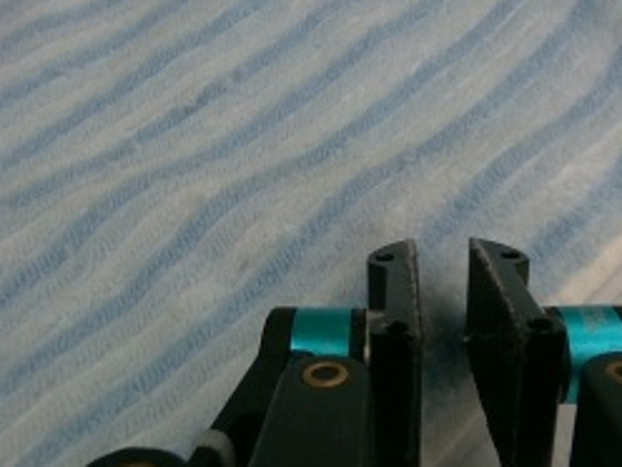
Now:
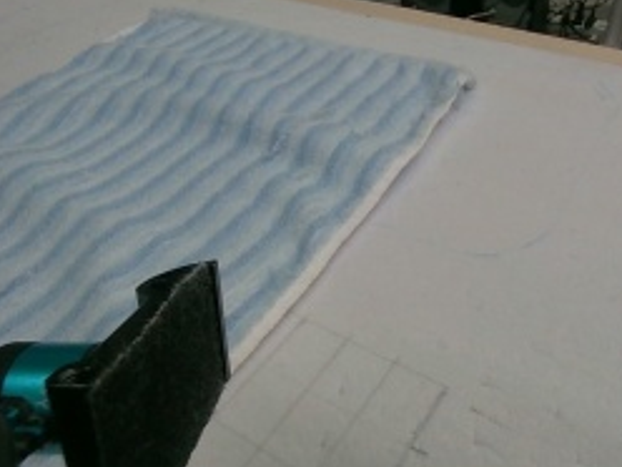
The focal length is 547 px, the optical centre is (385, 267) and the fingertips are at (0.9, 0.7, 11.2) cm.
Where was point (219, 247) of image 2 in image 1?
[527, 88]
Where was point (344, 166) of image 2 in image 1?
out of view
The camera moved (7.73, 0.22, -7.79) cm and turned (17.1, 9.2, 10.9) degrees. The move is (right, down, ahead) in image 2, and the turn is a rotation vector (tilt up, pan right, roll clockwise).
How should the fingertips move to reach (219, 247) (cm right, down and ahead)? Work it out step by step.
Same point in image 1: (527, 88)
Lens distortion: small
Corrected for the turn = (527, 88) rotated by (-17.1, -9.2, -10.9) degrees = (413, 245)
Parallax in x = 413 - 219 = 194 px
Pixels from centre = 413 - 385 = 28 px
Depth = (focal length * move right - pixels from centre * move ahead) / parallax = (547 * 7.73 - 28 * (-7.79)) / 194 = (4228.31 - (-218.12)) / 194 = 4446.43 / 194 = 22.9 cm
Right of the camera = (x - centre x) * depth / focal length = (219 - 385) * 22.9 / 547 = -6.9 cm
Down from the camera = (y - centre y) * depth / focal length = (247 - 267) * 22.9 / 547 = -0.8 cm
Offset = (right, down, depth) - fingertips = (-6.9, -0.8, 22.9) - (0.9, 0.7, 11.2) = (-7.8, -1.5, 11.7) cm
Between the fingers? no
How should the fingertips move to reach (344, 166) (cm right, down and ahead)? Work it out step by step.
Same point in image 1: out of view, so can't triangulate
Depth: about 26.8 cm
Right of the camera = (x - centre x) * depth / focal length = (344 - 385) * 26.8 / 547 = -2.0 cm
Down from the camera = (y - centre y) * depth / focal length = (166 - 267) * 26.8 / 547 = -4.9 cm
Offset = (right, down, depth) - fingertips = (-2.0, -4.9, 26.8) - (0.9, 0.7, 11.2) = (-2.9, -5.6, 15.6) cm
Between the fingers? no
